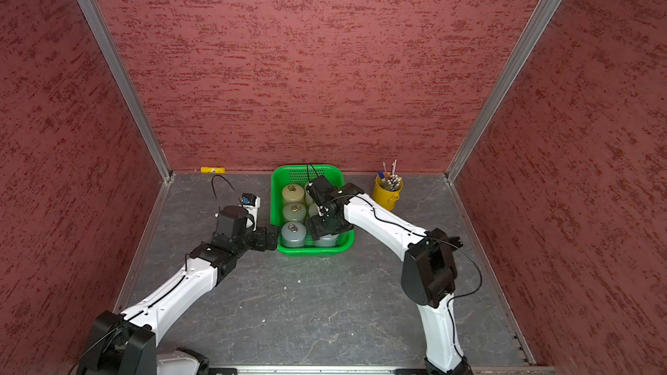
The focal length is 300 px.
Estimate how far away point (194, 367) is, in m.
0.632
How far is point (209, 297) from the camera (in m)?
0.902
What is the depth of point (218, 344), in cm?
82.0
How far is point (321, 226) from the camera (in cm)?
85.2
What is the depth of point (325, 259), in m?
0.988
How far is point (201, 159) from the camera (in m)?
1.220
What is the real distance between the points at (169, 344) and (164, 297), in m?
0.426
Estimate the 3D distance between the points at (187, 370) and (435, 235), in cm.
56.7
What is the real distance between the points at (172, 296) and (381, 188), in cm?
76.9
